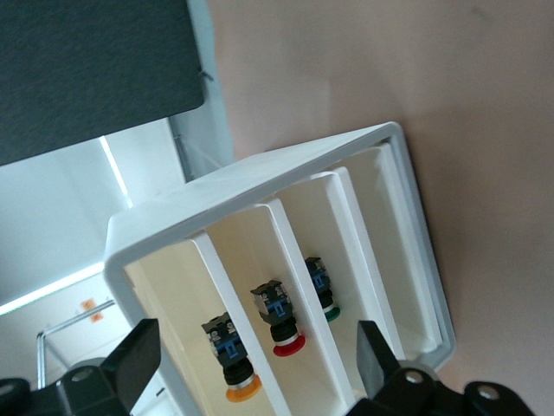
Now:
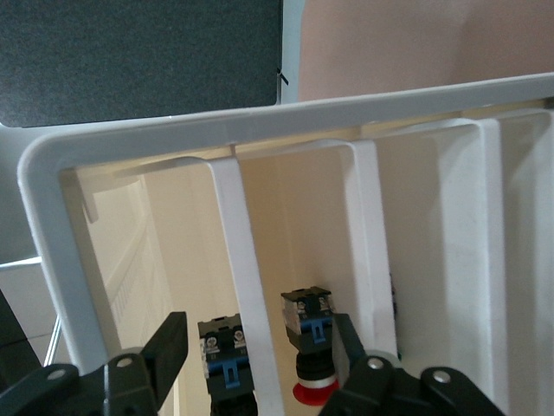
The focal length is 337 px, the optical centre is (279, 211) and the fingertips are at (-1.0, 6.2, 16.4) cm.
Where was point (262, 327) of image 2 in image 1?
[243, 317]
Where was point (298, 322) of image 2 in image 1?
[265, 307]
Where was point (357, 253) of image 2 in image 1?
[288, 259]
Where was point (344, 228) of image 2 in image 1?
[277, 246]
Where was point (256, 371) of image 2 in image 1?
[246, 343]
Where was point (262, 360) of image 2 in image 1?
[248, 337]
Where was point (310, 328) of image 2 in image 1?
[273, 308]
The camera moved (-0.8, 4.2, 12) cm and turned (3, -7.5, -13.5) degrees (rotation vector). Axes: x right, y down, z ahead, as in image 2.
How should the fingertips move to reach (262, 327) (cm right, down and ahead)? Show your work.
In image 1: (243, 317)
Lens distortion: small
Corrected for the turn = (243, 317) rotated by (-3, 7.5, 13.5) degrees = (261, 329)
Parallax in y = 329 − 327 = 2 px, too small to triangulate
Depth ≈ 15.1 cm
Right of the camera = (x − centre x) × depth ÷ focal length = (262 − 279) × 15.1 ÷ 337 = -0.8 cm
Down from the camera = (y − centre y) × depth ÷ focal length = (327 − 211) × 15.1 ÷ 337 = 5.2 cm
From the fingertips = (right, down, depth) − fingertips = (-0.8, 5.2, 15.1) − (-1.0, 6.2, 16.4) = (0.2, -1.0, -1.3) cm
Between the fingers? maybe
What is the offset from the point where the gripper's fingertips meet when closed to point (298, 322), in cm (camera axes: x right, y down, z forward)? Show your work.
In image 1: (265, 307)
Lens distortion: small
Corrected for the turn = (265, 307) rotated by (-3, 7.5, 13.5) degrees = (284, 325)
Parallax in x = 284 − 298 = -14 px
Pixels from centre = 284 − 279 = 5 px
Depth = (focal length × move right − pixels from centre × move ahead) ÷ parallax = (337 × (-0.8) − 5 × 12) ÷ (-14) = (-269.6 − 60) ÷ (-14) = -329.6 ÷ (-14) = 23.5 cm
Right of the camera = (x − centre x) × depth ÷ focal length = (298 − 279) × 23.5 ÷ 337 = 1.3 cm
Down from the camera = (y − centre y) × depth ÷ focal length = (322 − 211) × 23.5 ÷ 337 = 7.7 cm
From the fingertips = (right, down, depth) − fingertips = (1.3, 7.7, 23.5) − (-1.0, 6.2, 16.4) = (2.3, 1.5, 7.1) cm
Between the fingers? no
